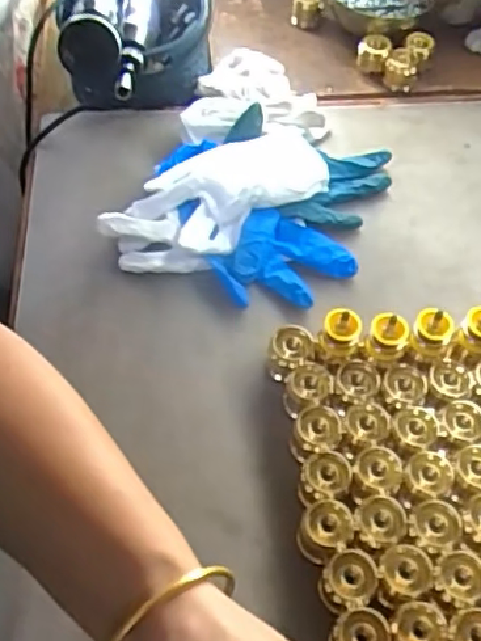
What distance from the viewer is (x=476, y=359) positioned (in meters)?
0.521

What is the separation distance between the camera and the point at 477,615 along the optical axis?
42.7cm

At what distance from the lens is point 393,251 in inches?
23.66

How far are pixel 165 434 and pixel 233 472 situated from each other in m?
0.055

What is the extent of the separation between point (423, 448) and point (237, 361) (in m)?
0.141

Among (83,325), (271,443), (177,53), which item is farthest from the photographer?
(177,53)

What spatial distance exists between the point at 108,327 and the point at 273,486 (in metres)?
0.172

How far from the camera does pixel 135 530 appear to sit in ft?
0.978

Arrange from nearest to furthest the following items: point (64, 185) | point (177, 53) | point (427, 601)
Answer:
point (427, 601) < point (64, 185) < point (177, 53)

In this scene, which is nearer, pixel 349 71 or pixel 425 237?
pixel 425 237

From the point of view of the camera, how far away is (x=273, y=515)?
1.611 feet

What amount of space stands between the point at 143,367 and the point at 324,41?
16.37 inches

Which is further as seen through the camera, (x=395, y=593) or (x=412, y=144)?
(x=412, y=144)

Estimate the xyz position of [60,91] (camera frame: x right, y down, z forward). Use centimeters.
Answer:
(-18.2, -23.3, 75.8)

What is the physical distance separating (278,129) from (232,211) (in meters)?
0.103

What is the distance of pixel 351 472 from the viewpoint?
469mm

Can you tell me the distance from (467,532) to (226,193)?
301mm

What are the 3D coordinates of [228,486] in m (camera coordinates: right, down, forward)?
(-0.008, 0.110, 0.502)

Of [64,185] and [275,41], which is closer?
[64,185]

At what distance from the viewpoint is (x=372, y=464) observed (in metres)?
0.472

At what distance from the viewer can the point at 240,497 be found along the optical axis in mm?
499

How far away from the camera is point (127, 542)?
295 millimetres

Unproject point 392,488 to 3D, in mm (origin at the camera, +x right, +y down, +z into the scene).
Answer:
(93, 103, 463)
